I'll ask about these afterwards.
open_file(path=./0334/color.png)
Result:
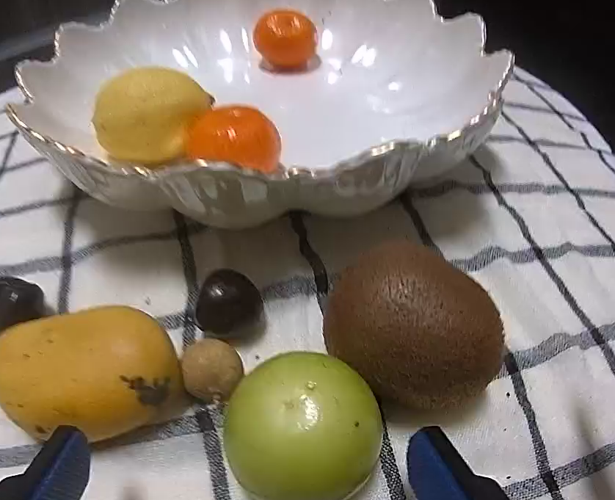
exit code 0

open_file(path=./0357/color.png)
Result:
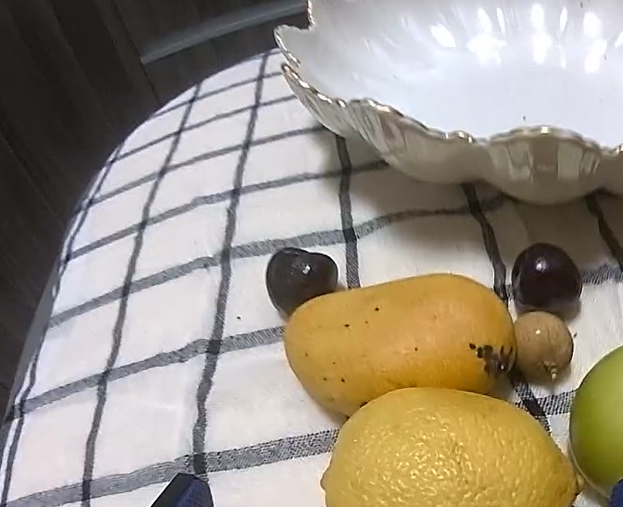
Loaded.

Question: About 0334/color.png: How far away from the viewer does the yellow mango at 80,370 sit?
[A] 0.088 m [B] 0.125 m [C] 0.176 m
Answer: B

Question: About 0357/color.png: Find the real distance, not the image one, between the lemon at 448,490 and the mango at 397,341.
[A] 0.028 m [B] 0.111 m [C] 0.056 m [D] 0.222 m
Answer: C

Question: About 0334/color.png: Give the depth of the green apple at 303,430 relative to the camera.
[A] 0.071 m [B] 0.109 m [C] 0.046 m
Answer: B

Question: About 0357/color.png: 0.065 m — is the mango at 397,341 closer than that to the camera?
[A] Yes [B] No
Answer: B

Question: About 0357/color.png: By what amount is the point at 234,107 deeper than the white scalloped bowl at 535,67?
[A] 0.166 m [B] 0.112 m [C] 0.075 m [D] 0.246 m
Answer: C

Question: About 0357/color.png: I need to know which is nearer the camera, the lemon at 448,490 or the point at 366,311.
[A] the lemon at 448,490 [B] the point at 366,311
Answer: A

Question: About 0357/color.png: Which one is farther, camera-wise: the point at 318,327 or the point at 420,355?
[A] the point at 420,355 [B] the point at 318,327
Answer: B

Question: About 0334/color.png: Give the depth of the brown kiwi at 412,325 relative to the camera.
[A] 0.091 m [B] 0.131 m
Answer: B

